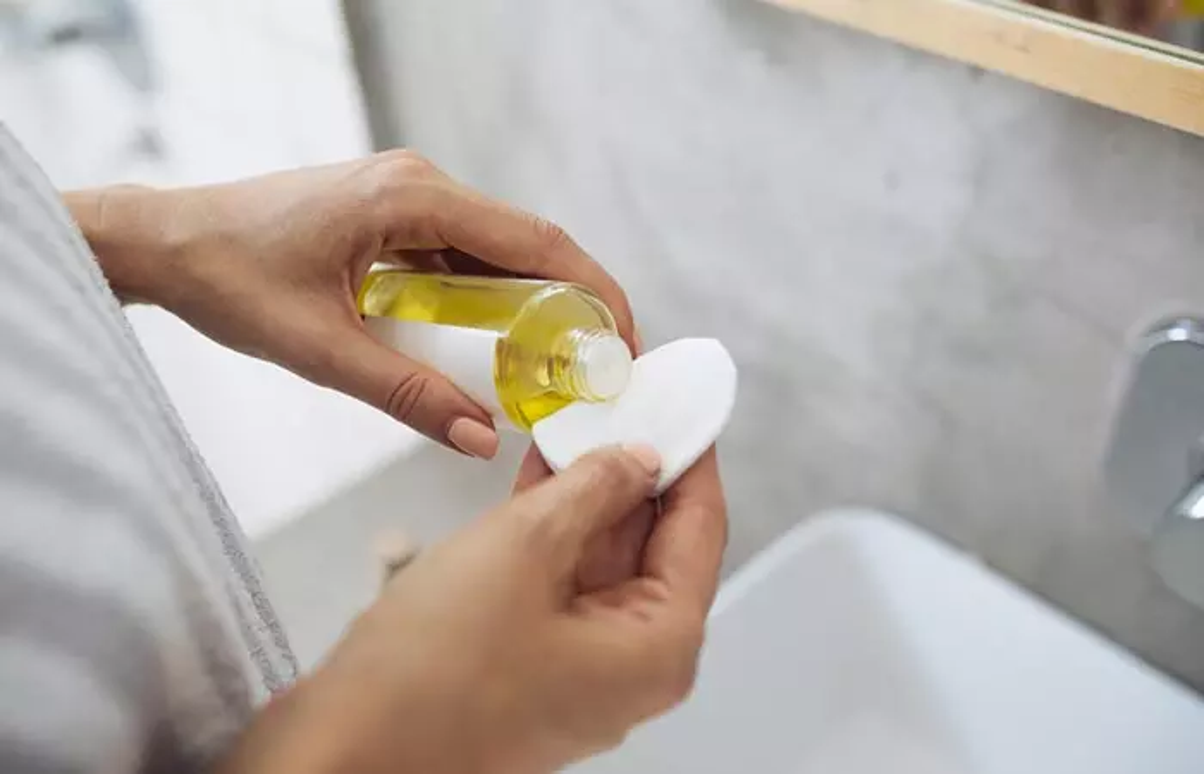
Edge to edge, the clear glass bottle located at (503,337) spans 4 cm.
